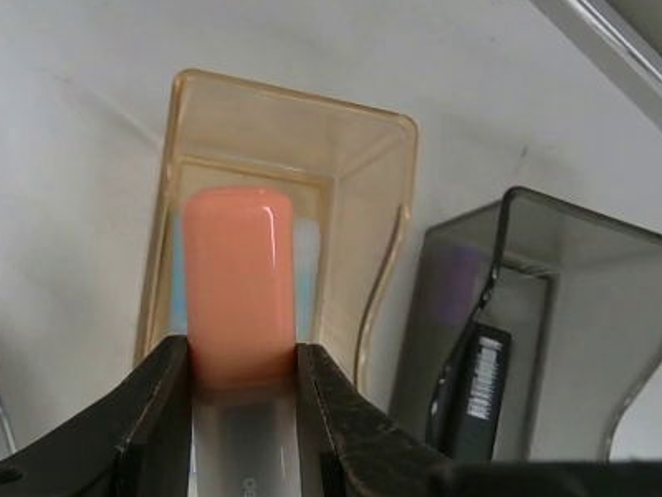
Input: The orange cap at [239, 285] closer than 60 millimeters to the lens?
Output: No.
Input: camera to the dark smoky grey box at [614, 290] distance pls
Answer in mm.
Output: About 269 millimeters.
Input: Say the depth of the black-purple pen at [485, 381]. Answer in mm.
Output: About 266 millimeters.
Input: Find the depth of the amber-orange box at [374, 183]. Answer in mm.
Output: About 237 millimeters.
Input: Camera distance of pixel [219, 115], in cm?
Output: About 21.8 centimeters.
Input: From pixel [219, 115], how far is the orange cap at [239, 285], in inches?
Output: About 4.0 inches.
